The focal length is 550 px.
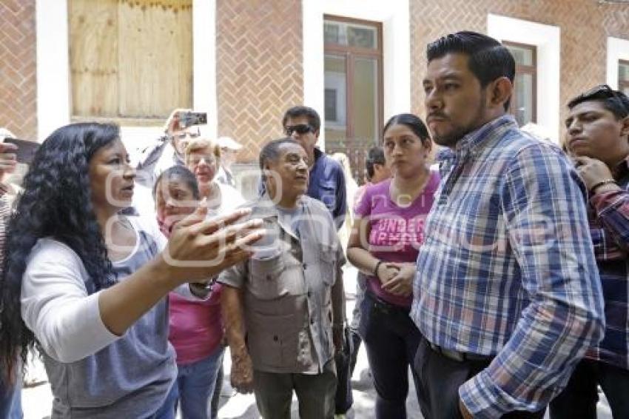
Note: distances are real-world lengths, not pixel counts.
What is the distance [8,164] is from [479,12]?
28.7 feet

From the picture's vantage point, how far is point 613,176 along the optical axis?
2.16 metres

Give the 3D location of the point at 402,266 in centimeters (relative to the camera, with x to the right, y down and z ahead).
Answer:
(43, 28, 266)

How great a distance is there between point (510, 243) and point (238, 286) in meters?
1.43

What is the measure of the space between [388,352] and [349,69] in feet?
22.4

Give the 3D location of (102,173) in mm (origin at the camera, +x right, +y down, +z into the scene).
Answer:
(-665, -113, 1713)

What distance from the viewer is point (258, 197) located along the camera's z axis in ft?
9.76

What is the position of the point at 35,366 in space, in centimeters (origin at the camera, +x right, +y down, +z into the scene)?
(-210, 117, 410)

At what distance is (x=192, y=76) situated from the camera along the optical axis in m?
7.30

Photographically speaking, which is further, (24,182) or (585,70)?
(585,70)

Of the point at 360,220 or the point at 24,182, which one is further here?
the point at 360,220

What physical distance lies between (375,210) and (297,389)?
1.00 m

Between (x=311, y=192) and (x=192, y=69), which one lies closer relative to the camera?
(x=311, y=192)

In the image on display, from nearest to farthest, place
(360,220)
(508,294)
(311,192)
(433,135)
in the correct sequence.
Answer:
(508,294), (433,135), (360,220), (311,192)

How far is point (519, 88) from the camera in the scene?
35.8ft

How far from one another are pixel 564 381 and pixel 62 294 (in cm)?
132

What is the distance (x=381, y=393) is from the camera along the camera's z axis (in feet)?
9.46

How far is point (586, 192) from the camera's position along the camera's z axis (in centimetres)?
160

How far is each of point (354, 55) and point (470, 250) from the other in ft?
25.7

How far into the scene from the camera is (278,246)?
2541mm

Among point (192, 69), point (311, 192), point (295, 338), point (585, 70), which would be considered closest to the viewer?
point (295, 338)

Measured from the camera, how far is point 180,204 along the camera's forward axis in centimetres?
275

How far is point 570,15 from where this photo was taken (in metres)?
10.6
